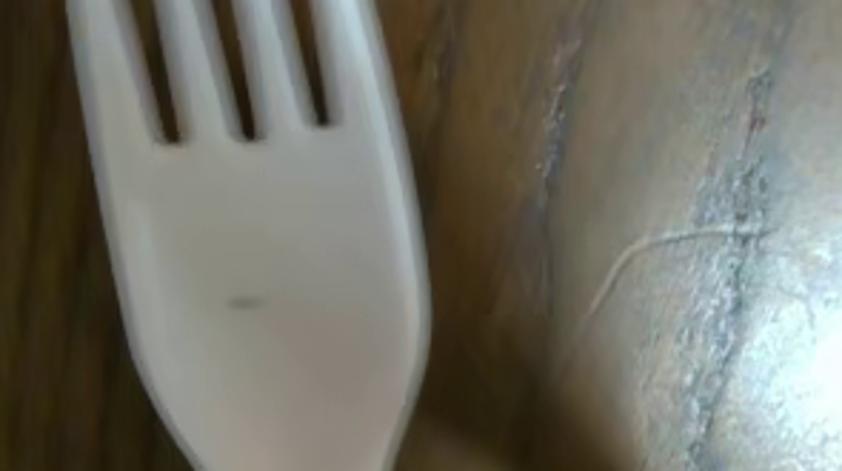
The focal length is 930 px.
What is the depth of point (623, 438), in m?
0.089
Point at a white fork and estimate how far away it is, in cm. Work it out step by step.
Position in the image: (264, 226)
Edges: (129, 334), (424, 282)
Apparent size = √((424 − 129)² + (334 − 282)²) = 300 px
Actual size ≈ 2.7 cm
Distance from the camera = focal length × actual size / apparent size = 930 × 2.7 / 300 = 8.4 cm
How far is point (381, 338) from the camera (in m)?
0.083
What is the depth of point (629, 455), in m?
0.090
